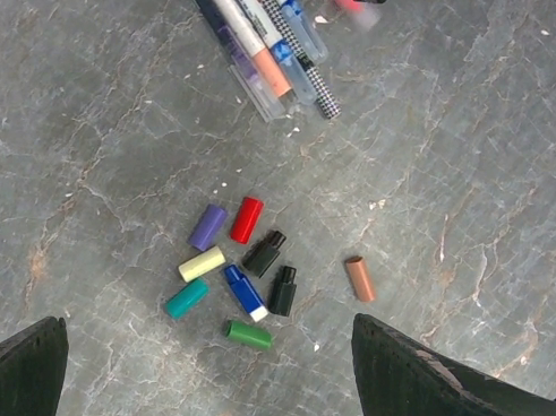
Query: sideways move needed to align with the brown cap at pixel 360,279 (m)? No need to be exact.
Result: right: 0.10 metres
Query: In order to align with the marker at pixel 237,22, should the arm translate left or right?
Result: right
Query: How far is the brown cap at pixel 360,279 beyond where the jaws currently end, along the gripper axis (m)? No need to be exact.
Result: 0.12 metres
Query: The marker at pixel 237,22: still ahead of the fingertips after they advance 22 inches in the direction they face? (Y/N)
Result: N
